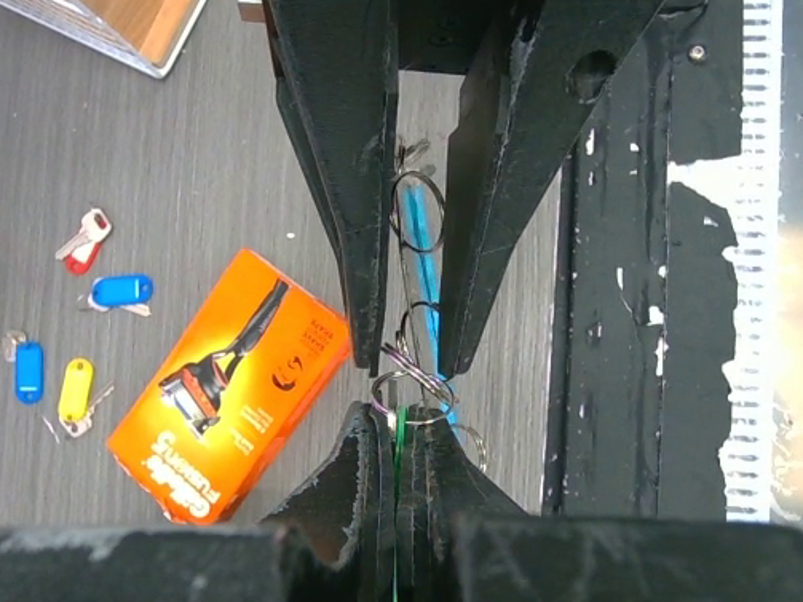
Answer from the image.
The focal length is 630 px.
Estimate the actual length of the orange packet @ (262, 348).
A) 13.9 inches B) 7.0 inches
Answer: B
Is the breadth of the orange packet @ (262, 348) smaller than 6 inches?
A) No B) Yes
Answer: B
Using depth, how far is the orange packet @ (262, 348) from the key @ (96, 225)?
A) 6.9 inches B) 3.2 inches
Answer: A
